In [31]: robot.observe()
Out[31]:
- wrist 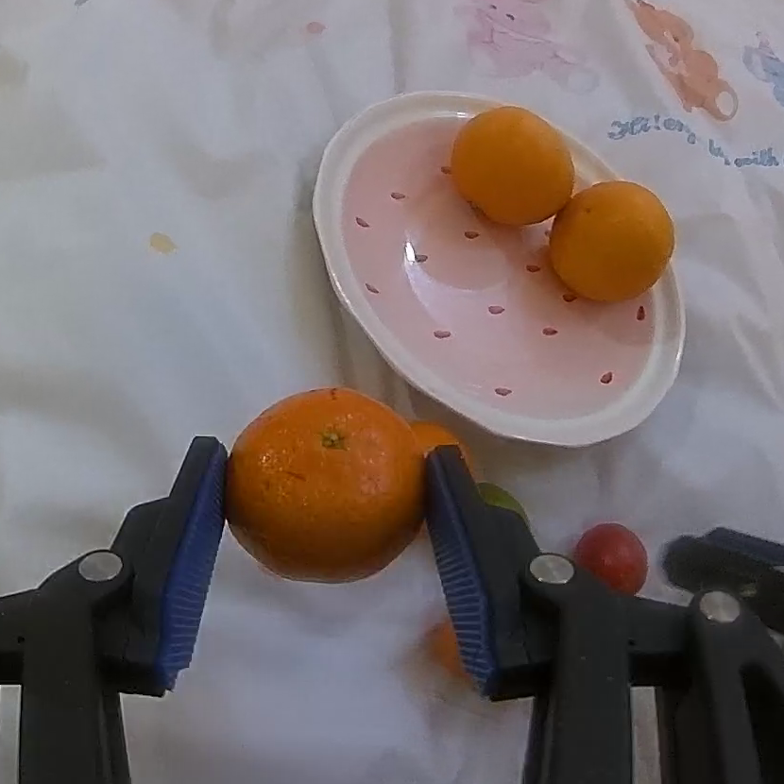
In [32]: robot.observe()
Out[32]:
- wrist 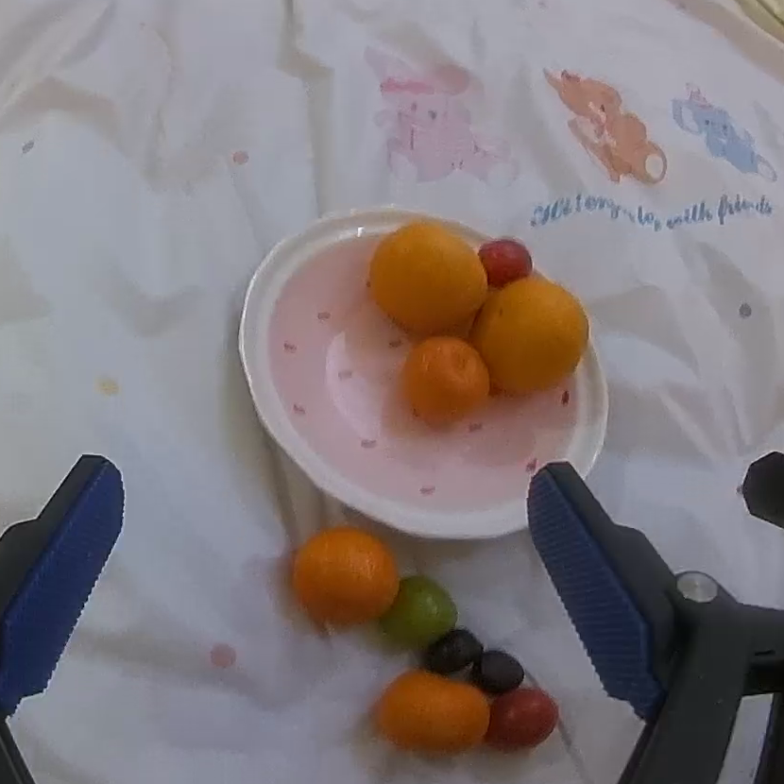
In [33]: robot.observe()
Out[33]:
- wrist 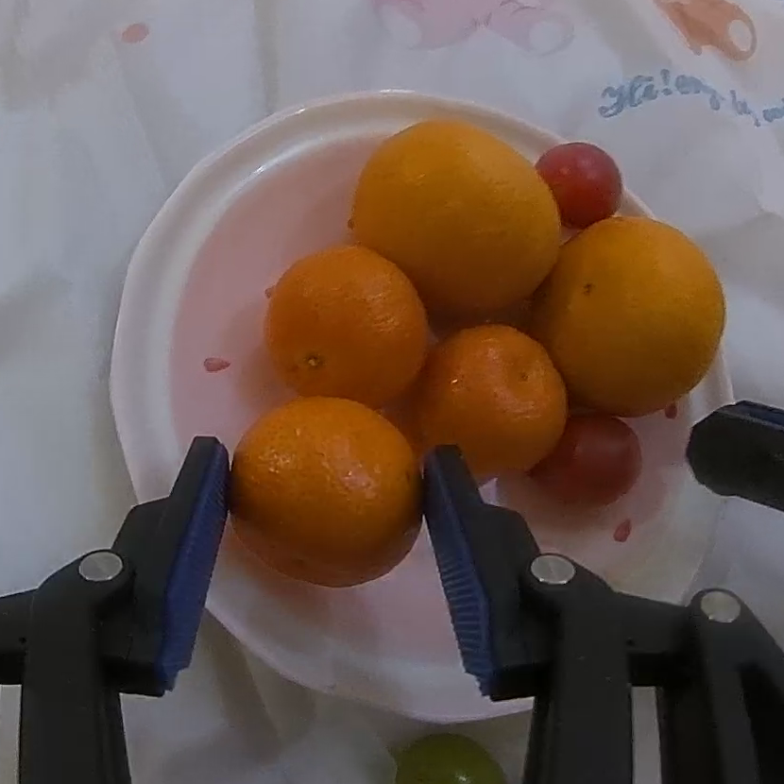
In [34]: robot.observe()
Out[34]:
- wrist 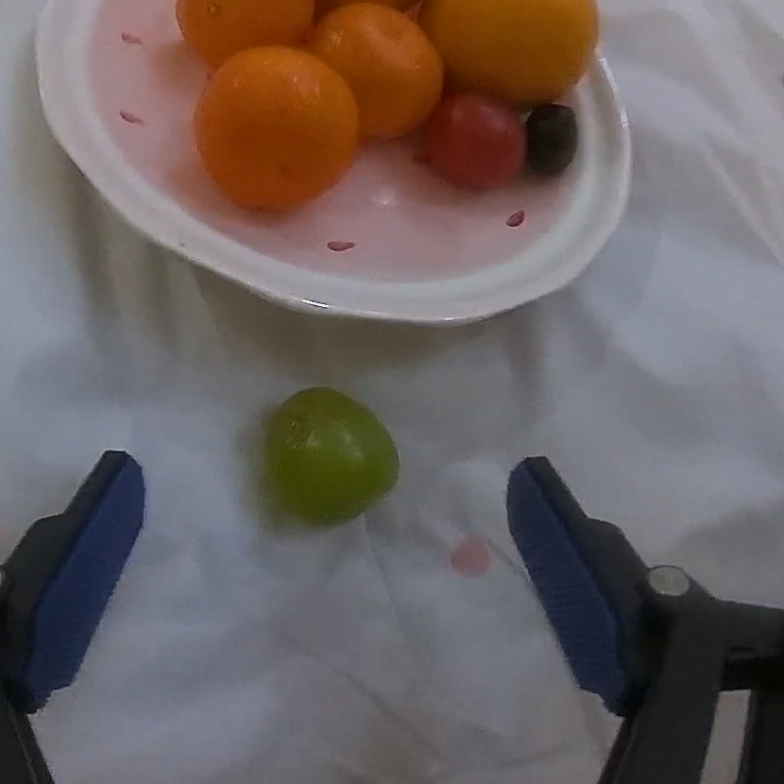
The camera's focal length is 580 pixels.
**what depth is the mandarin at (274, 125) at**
14 cm.

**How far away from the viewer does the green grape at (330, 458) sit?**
13 cm.

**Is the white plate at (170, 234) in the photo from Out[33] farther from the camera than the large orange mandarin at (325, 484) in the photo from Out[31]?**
Yep.

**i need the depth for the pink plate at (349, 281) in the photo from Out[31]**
23 cm.

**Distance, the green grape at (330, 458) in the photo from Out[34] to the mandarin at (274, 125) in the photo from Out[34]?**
8 cm.

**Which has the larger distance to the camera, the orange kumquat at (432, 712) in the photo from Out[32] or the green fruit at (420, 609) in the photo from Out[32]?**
The green fruit.

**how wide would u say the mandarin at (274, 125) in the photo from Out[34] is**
4 cm.

